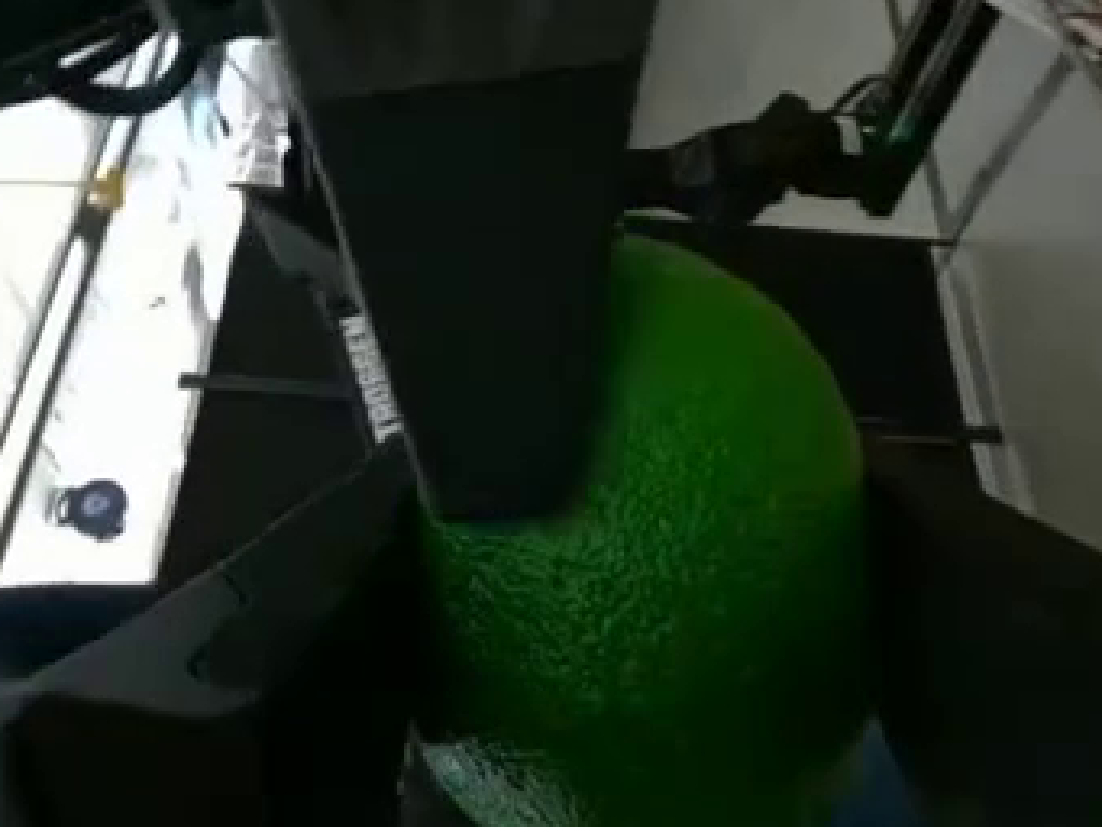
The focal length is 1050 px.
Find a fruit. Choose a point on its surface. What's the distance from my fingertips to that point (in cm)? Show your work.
Where the fingertips would meet: at (625, 475), depth ≈ 10.9 cm
Fruit: at (644, 705), depth ≈ 8.3 cm
Forward = object depth - fingertip depth = 8.3 - 10.9 = -2.6 cm
Right of the fingertips ≈ -0.1 cm
Down from the fingertips ≈ 1.4 cm
Straight-line distance = sqrt(forward^2 + right^2 + down^2) = sqrt((-2.6)^2 + (-0.1)^2 + 1.4^2) = 3.0 cm
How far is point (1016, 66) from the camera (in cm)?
229.8
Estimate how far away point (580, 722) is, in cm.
8.4
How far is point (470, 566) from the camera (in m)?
0.087
